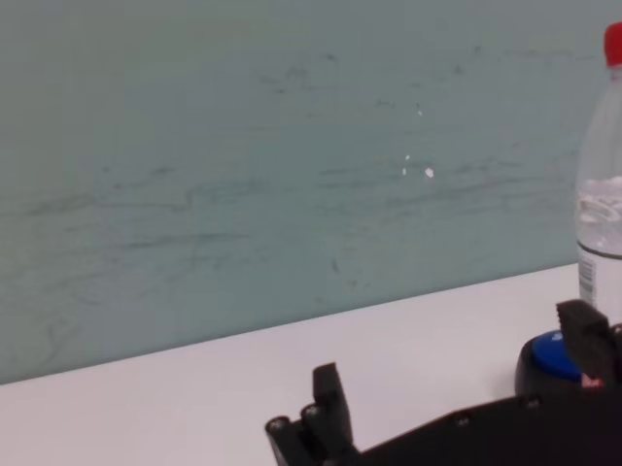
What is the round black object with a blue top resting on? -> a white table
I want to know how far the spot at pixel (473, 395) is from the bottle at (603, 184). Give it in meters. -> 0.19 m.
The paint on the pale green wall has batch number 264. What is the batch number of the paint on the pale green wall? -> The paint's batch number is 264.
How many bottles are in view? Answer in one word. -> One
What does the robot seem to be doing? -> reaching toward objects on the right
